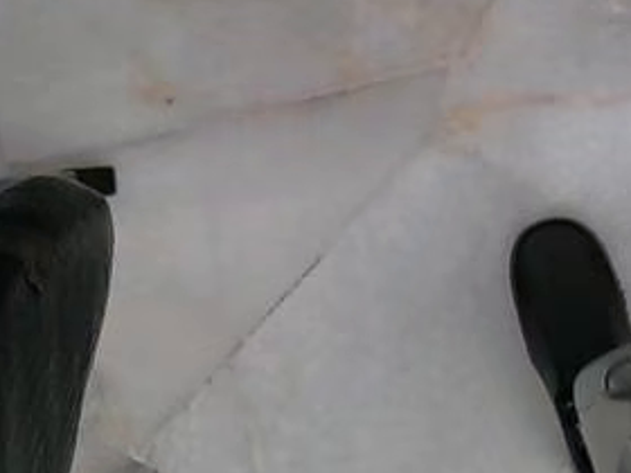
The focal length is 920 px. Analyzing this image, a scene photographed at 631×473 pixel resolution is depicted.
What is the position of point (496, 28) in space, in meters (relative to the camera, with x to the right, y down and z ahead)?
(0.125, -0.143, 0.616)

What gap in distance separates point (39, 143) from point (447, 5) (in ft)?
1.043

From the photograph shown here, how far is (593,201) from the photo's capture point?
615 mm

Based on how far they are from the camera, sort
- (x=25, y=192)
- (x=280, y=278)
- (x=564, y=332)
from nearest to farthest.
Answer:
(x=25, y=192)
(x=564, y=332)
(x=280, y=278)

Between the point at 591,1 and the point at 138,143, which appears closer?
the point at 591,1

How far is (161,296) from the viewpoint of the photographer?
67.9cm

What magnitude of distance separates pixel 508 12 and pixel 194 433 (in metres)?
0.374

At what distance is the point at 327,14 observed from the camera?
638 mm

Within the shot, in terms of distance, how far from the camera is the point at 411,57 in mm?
629

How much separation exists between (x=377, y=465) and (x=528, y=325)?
147 mm

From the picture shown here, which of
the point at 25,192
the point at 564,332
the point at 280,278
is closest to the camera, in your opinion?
the point at 25,192

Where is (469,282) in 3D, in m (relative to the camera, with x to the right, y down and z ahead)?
(0.107, 0.031, 0.634)

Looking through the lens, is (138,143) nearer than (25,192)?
No

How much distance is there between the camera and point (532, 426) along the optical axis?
0.633 m

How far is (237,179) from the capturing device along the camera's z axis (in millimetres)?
661

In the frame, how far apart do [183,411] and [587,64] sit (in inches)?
14.85

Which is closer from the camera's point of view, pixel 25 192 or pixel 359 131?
pixel 25 192

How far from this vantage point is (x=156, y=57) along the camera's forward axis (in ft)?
2.182

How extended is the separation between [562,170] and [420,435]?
0.208 metres

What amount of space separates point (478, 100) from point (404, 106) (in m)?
0.052

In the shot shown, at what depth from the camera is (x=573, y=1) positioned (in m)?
0.605

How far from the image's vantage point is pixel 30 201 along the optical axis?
8.9cm

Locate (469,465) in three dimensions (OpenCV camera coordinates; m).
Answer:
(0.107, 0.156, 0.643)
